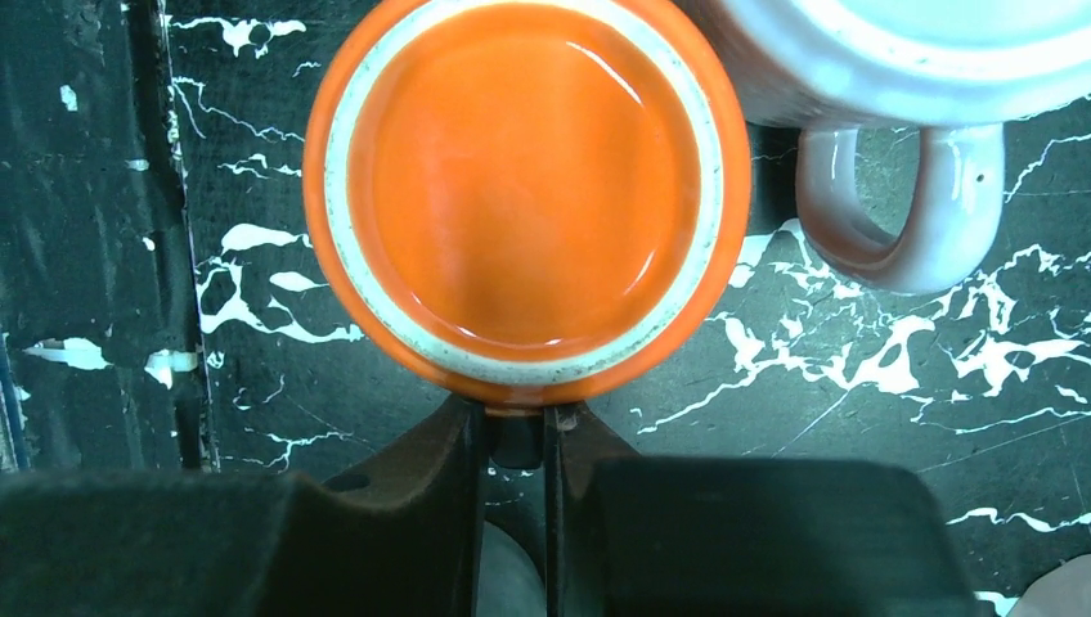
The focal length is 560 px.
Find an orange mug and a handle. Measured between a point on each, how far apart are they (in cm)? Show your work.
Orange mug: at (528, 151), depth: about 10.3 cm
Handle: at (919, 262), depth: about 11.2 cm
Difference across the image: about 8.1 cm
Depth difference = 11.2 - 10.3 = 0.9 cm
Straight-line distance = sqrt(difference across the image^2 + depth difference^2) = sqrt(8.1^2 + 0.9^2) = 8.1 cm
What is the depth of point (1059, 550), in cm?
20.2
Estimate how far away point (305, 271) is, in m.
0.189
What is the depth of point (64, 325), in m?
0.200
